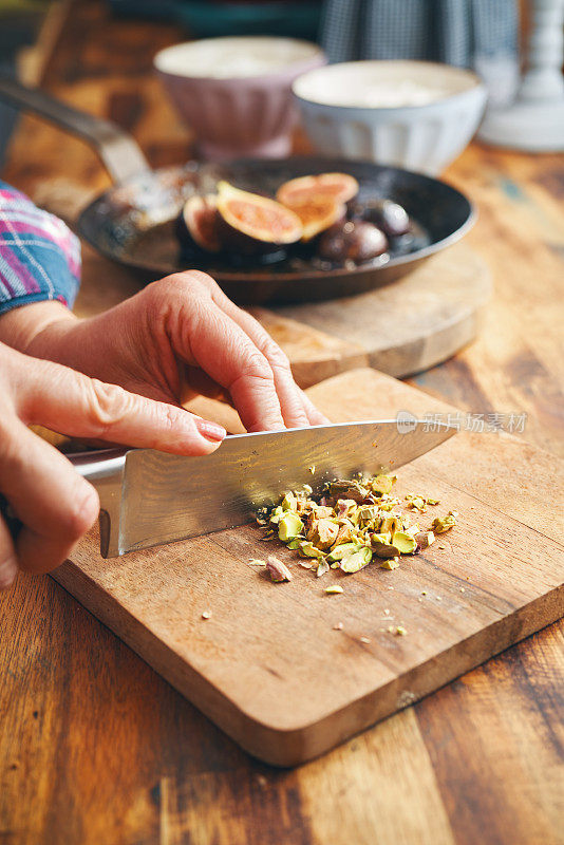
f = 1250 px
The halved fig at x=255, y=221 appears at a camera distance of 783 mm.
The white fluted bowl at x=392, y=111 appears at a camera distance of 880 mm.
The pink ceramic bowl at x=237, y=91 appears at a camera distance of 986 mm.
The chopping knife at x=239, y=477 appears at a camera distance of 582 mm.
